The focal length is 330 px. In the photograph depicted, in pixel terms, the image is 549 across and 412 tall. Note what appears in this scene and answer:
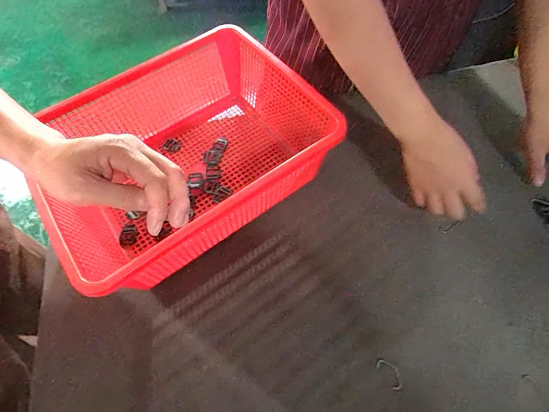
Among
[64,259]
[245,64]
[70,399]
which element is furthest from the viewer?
[245,64]

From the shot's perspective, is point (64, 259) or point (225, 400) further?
point (225, 400)

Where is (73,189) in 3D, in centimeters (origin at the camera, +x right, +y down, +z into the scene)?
(-14.7, -1.2, 24.0)

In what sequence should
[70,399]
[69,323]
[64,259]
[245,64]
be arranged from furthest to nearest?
[245,64]
[69,323]
[70,399]
[64,259]

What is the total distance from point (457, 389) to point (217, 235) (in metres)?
0.323

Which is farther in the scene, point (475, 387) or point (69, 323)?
point (69, 323)

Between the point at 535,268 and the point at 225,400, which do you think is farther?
the point at 535,268

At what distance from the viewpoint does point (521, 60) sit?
61.9cm

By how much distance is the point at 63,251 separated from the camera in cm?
32.9

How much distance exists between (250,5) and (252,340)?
1891 millimetres

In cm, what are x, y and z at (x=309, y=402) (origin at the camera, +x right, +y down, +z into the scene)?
(3.9, 22.2, 36.8)

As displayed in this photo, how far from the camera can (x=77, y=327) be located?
0.403 metres

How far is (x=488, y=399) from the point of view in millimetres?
351

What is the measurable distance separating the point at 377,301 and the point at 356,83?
0.267 m

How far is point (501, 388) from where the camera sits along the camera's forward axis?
0.356 meters

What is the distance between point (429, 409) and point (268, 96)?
0.453 m

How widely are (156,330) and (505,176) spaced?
1.753 feet

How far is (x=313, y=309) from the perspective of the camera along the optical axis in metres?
0.407

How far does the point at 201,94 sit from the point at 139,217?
0.807 ft

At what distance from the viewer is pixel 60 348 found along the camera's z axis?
0.392 meters

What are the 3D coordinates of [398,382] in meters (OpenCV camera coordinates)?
(0.138, 0.197, 0.364)

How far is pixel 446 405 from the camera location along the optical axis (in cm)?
35.1

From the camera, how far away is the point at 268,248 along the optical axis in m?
0.447
